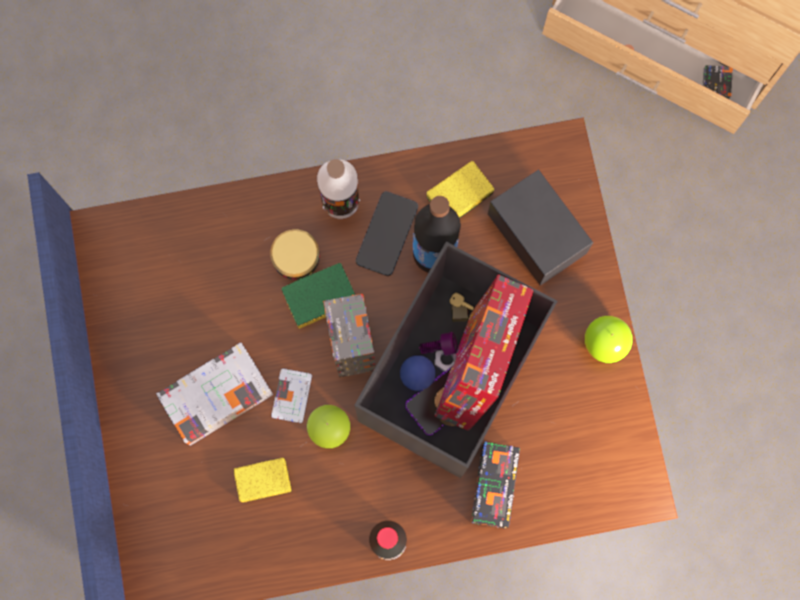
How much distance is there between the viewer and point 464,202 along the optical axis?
2229 mm

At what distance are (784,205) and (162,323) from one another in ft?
5.691

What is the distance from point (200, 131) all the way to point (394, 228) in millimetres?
1164

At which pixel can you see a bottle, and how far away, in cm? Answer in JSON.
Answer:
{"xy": [388, 539], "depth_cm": 190.4}

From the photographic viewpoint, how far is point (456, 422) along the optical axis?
2024mm

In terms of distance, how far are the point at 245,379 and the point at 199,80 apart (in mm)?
1367

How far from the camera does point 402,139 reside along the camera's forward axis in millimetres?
3238

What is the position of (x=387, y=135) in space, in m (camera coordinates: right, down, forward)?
(-0.032, -0.423, 3.240)

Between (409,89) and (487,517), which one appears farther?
(409,89)

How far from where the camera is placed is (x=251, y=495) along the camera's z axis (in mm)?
2114

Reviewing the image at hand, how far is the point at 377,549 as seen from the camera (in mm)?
1972

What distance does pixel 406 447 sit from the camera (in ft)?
7.040

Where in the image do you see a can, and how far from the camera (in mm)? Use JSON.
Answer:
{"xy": [295, 254], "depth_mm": 2199}

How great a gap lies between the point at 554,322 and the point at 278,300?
486 mm

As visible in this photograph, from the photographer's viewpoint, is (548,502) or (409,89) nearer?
(548,502)

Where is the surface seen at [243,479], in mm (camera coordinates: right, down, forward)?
(-263, 302, 2120)

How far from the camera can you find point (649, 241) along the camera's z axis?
3.183 meters

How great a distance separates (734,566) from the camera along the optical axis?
3.014 metres

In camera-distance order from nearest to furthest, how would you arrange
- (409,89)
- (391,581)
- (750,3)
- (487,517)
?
1. (487,517)
2. (750,3)
3. (391,581)
4. (409,89)
